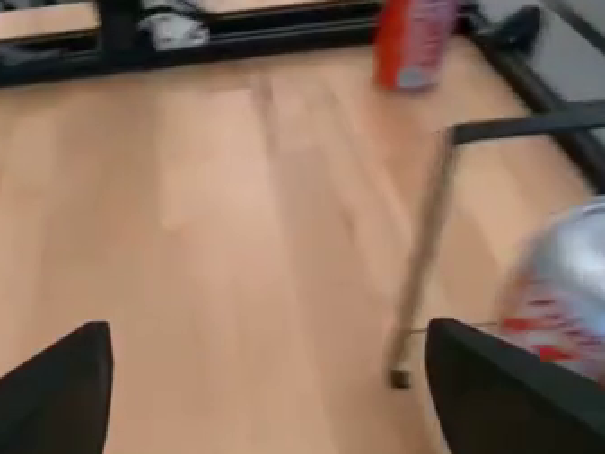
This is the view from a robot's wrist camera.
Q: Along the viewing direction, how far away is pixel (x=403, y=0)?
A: 20.4 in
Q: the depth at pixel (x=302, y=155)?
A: 20.2 in
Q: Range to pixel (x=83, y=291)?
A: 15.7 in
